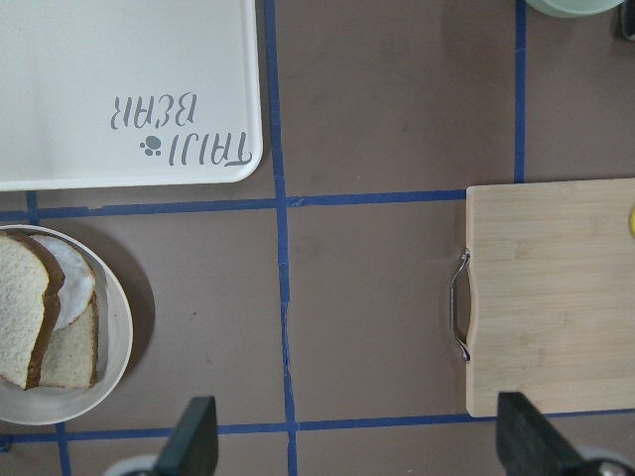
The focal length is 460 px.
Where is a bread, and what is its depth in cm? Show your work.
Location: (32, 277)
Edges: (32, 239), (32, 387)
Size in pixels = 387 - 239 = 148 px
Actual size: about 14.4 cm
Depth = focal length * actual size / size in pixels = 460 * 14.4 / 148 = 44.8 cm
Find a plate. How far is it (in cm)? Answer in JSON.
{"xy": [41, 406], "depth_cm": 47.5}
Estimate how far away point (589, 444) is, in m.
0.50
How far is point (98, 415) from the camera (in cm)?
48.6
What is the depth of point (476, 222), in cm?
44.7
